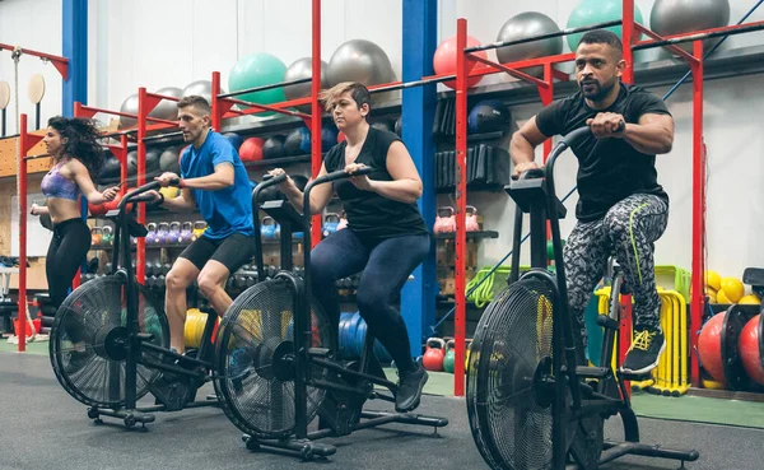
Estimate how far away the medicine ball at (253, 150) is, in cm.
818.0
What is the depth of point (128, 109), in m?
8.91
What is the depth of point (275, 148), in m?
8.06
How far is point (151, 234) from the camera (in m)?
9.20
